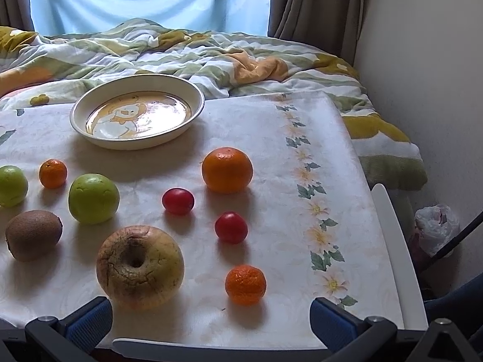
Operator: Which side edge of the image, right or left, would the kiwi reach first if pushed sideways along the shortest route out?
Robot: Left
Operator: Seen by the camera, which item is not farther right, the wrinkled yellow apple or the kiwi?
Robot: The kiwi
Operator: To move the shallow cream oval ceramic dish at column 141, row 110 to the centre of the picture, should it be slid right or left?
Robot: Right
